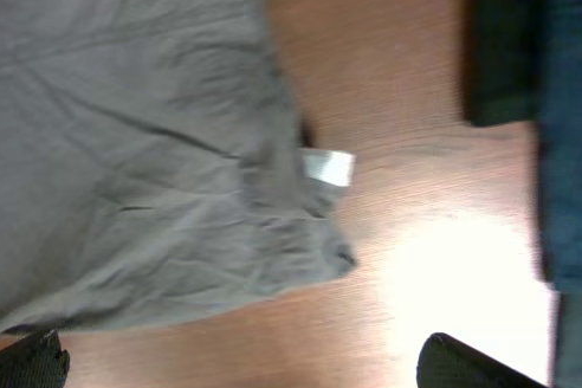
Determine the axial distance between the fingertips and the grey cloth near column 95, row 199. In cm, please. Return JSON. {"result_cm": 24.1}
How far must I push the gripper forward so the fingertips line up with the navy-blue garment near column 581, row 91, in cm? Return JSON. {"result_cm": 22.9}
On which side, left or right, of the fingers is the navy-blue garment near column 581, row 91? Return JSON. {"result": "right"}
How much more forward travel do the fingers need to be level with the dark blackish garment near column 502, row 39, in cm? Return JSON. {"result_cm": 24.6}
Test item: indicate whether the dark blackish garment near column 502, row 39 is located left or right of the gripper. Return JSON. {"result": "right"}
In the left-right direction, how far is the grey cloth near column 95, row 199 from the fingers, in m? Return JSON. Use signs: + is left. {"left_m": 0.130}
